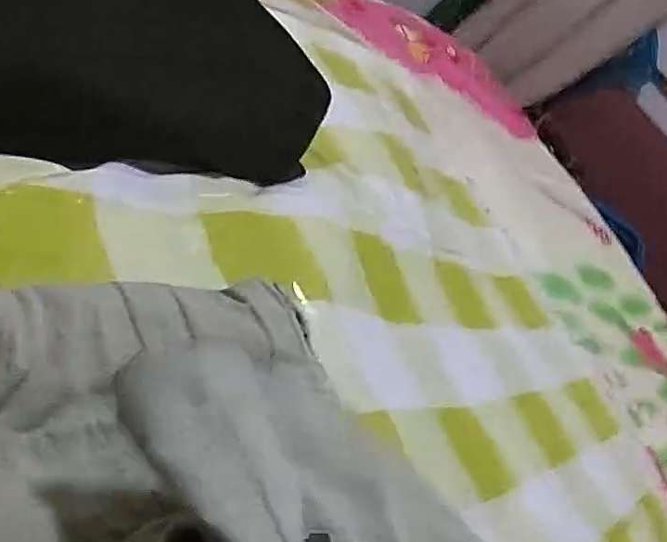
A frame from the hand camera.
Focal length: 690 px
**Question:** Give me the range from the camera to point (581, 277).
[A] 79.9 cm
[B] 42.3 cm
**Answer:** A

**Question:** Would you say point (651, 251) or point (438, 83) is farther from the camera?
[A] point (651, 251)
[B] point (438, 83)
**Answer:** A

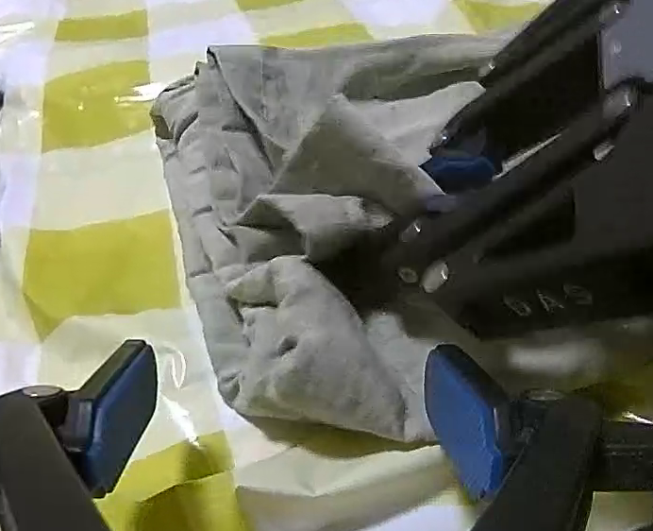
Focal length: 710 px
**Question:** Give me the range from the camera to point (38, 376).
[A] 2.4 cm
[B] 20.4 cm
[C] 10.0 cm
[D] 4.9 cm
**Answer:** B

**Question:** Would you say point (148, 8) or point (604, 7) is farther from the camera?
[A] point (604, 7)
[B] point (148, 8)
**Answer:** B

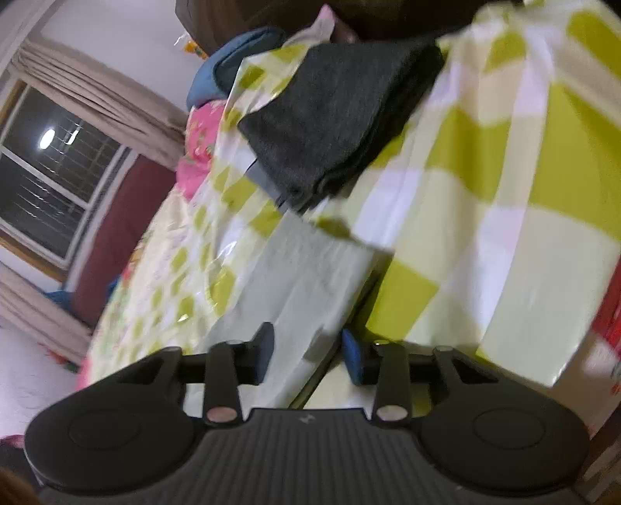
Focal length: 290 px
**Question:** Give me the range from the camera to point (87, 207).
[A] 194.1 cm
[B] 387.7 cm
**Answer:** A

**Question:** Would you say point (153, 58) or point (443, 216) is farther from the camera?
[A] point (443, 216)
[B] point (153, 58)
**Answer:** B

